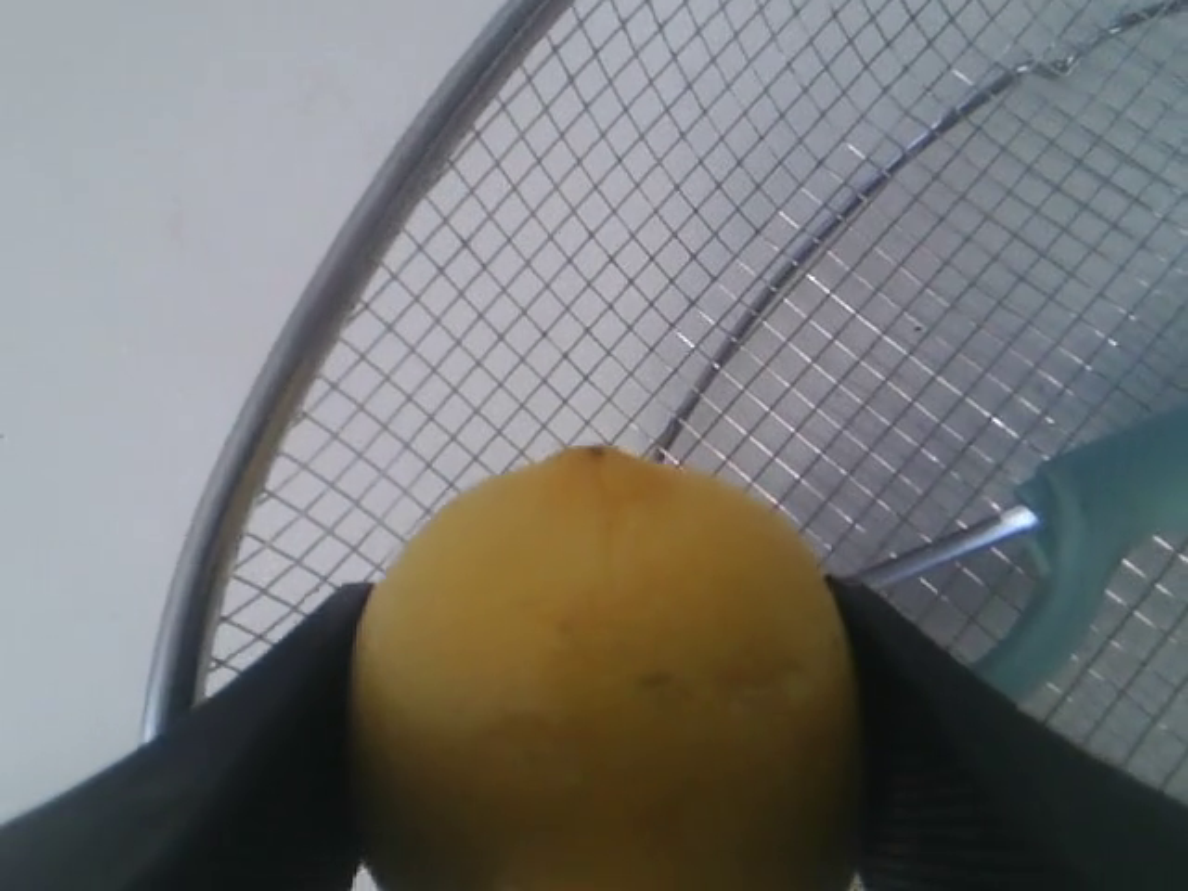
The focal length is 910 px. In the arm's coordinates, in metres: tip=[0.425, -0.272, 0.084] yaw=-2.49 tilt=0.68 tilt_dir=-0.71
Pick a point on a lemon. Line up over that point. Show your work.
Lemon: pixel (606, 685)
Spot straight below the gripper: (604, 648)
Gap right in the picture ≈ 0.006 m
Gap up in the picture ≈ -0.005 m
Picture right, in the arm's axes = (cos(yaw), sin(yaw)) = (cos(-2.49), sin(-2.49)) = (-0.795, -0.606)
Picture up, in the arm's axes = (-sin(yaw), cos(yaw)) = (0.606, -0.795)
Move = gap right × picture right + gap up × picture up = 0.006 × (-0.795, -0.606) + (-0.005) × (0.606, -0.795) = (-0.008, 0.000) m
Goal = tip + move = (0.425, -0.272) + (-0.008, 0.000) = (0.417, -0.272) m
Length of the move = √((-0.008)² + 0.000²) = 0.008 m
Lined up already (within 0.02 m)? 0.008 < 0.02, so yes
